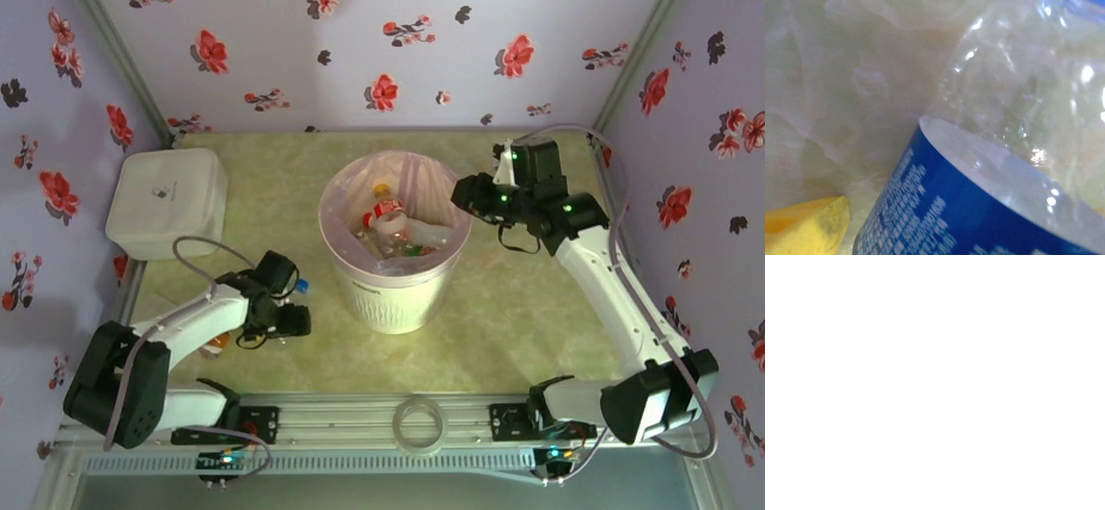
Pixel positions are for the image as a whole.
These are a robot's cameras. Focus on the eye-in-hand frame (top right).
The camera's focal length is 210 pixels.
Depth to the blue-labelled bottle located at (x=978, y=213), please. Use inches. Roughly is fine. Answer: about 2 in
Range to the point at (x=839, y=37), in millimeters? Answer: about 70 mm
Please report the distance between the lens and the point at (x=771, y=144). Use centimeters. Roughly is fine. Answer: about 8 cm
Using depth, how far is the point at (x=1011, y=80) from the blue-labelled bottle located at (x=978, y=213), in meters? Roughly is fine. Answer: about 0.05 m
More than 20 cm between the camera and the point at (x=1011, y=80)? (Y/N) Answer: N
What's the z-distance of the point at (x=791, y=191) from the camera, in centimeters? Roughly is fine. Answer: about 9 cm
